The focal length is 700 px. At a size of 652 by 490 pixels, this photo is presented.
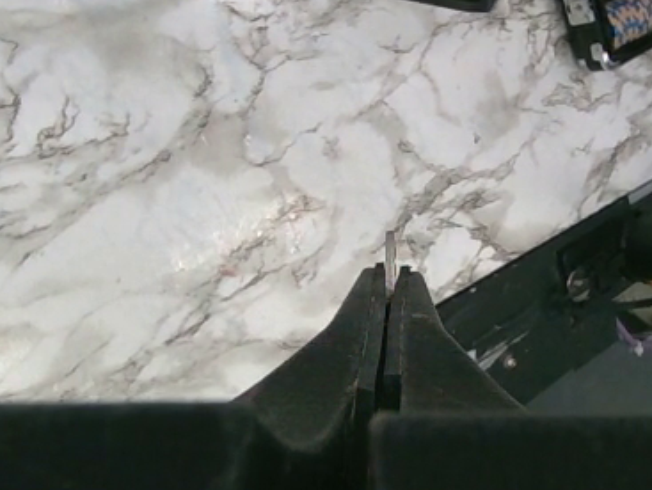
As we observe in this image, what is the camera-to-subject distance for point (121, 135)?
407mm

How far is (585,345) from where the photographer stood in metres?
0.62

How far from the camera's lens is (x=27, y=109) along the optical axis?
383mm

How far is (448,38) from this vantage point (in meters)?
0.51

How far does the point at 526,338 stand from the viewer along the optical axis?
0.58 metres

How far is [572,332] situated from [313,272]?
0.27 meters

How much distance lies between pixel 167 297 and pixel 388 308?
12.93 inches

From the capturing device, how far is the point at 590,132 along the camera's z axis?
59.9 cm

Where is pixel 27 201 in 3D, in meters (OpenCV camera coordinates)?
(-0.155, -0.024, 0.389)

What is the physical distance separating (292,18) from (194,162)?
0.11 meters

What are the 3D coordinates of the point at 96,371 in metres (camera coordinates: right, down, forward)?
(-0.127, 0.071, 0.418)

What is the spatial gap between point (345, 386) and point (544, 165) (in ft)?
1.73

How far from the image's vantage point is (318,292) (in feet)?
1.58

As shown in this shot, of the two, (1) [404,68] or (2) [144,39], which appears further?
(1) [404,68]

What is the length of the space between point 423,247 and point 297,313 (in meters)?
0.11

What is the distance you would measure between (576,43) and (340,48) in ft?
0.75

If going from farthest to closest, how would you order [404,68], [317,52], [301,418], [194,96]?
[404,68], [317,52], [194,96], [301,418]

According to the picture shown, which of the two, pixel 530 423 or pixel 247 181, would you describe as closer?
pixel 530 423

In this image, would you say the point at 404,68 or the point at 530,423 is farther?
the point at 404,68

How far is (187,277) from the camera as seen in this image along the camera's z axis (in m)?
0.44

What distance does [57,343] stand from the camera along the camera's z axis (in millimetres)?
406

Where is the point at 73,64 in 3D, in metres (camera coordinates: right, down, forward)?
(-0.135, -0.098, 0.390)

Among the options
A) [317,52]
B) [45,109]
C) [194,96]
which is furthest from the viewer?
[317,52]
